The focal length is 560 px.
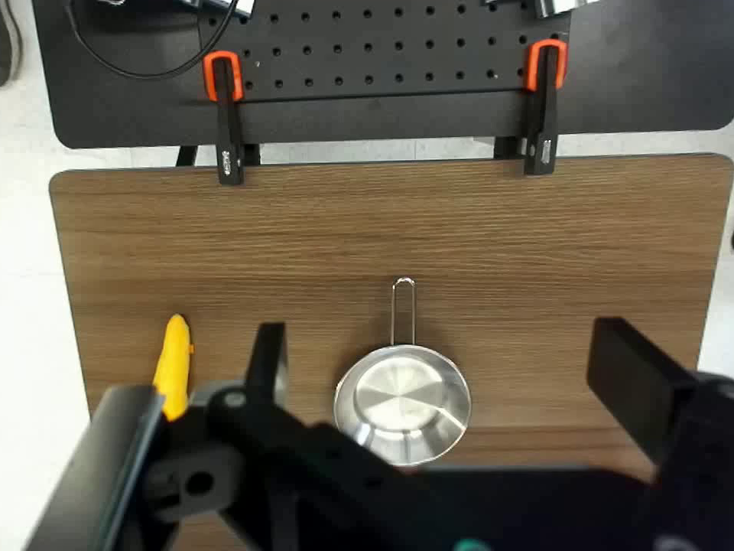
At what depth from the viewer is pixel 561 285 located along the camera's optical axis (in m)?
0.540

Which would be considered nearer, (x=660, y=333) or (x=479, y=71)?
(x=479, y=71)

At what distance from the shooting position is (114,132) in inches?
18.77

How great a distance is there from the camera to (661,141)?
1036mm

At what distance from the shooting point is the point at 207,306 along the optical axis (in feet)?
1.784

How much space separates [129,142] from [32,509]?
1.409 meters

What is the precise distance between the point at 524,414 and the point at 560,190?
0.237 metres

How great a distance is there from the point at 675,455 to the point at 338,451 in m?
0.055

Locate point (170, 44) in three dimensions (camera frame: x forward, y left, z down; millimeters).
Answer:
(452, 160, -189)

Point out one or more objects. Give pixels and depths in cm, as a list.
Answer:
- black perforated base table [381, 69]: 45.4 cm
- pan [401, 395]: 57.7 cm

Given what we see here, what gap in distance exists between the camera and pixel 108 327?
551 millimetres

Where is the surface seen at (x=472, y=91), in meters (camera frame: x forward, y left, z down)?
(0.464, -0.086, -0.151)

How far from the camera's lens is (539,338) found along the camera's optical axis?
0.561 metres

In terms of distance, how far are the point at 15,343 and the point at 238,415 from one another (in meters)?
1.457

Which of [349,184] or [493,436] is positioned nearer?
[349,184]

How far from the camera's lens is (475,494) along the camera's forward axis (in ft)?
0.288

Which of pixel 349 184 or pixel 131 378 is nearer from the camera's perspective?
pixel 349 184

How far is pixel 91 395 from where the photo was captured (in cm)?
57.8
